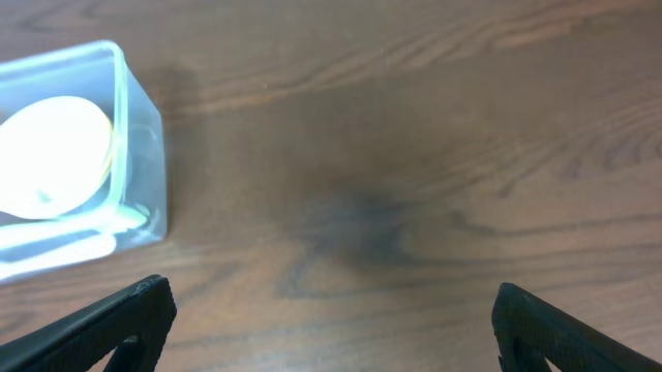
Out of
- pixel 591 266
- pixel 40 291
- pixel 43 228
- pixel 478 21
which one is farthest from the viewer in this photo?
pixel 478 21

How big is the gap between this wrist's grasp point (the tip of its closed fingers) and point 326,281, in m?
0.215

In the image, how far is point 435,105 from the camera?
372 mm

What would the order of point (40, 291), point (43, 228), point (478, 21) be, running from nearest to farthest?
point (43, 228) → point (40, 291) → point (478, 21)

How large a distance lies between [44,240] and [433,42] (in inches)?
17.10

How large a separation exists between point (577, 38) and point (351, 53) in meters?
0.270

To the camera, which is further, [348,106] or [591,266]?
[348,106]

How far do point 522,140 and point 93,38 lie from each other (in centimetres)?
56.5

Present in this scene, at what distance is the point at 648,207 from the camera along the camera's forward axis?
1.007 ft

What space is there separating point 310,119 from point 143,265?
0.743ft

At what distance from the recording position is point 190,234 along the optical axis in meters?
0.332

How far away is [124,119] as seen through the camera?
0.919 ft

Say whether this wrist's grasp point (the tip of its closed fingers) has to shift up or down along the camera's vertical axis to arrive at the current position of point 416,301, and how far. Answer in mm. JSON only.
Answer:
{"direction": "down", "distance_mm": 66}

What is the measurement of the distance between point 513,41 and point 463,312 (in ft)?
1.067

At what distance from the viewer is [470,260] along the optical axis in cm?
30.0

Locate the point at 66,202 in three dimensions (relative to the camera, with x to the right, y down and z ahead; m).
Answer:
(-0.227, 0.015, 0.289)

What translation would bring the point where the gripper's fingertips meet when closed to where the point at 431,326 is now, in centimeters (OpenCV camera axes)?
(8.7, 8.4, 18.6)

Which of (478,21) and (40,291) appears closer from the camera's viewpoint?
(40,291)

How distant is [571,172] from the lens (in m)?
0.327

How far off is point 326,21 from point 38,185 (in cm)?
36.8

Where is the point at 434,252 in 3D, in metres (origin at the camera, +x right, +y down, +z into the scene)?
(0.098, 0.062, 0.306)

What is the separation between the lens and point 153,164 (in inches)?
13.36

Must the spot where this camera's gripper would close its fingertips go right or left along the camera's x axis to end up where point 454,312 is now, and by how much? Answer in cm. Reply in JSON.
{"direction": "right", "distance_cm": 10.8}

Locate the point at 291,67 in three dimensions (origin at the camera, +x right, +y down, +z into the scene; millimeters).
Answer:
(-45, -144, 413)

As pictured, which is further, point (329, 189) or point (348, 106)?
point (348, 106)

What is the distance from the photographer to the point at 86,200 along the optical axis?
0.968ft

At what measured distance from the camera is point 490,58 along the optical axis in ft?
1.296
